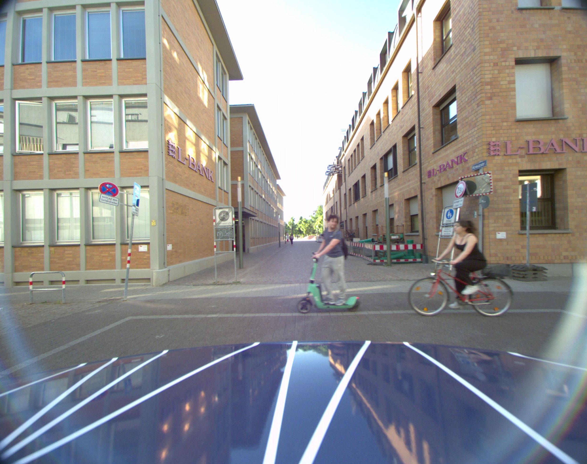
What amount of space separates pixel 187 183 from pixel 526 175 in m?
12.9

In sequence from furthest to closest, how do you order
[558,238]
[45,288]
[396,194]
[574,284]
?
[396,194], [45,288], [558,238], [574,284]

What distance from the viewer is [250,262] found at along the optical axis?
1391cm

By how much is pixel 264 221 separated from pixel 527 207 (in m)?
24.6

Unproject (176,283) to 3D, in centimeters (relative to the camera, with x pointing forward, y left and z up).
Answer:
(814, 437, -194)

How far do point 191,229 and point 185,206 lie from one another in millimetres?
1118

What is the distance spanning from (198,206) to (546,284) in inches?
527

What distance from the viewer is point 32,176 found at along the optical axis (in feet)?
24.9

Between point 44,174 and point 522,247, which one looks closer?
point 522,247

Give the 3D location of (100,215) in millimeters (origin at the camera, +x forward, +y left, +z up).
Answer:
(7687, 6794, 572)

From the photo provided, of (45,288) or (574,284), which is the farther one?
(45,288)

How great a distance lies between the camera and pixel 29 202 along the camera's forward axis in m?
7.79

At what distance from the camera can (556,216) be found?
7295 mm

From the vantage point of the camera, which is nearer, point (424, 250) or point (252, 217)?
point (424, 250)

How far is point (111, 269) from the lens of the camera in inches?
294

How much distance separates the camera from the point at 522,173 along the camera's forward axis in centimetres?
703

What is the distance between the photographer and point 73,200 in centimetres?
771

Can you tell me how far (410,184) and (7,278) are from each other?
1753 centimetres

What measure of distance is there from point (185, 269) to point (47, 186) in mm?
5295

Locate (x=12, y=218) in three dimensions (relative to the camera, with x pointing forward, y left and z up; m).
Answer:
(7.62, 9.80, 0.48)

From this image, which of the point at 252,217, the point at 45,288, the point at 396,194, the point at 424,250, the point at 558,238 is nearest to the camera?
the point at 558,238

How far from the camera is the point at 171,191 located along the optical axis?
27.5 feet

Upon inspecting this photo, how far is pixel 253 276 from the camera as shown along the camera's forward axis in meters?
9.10
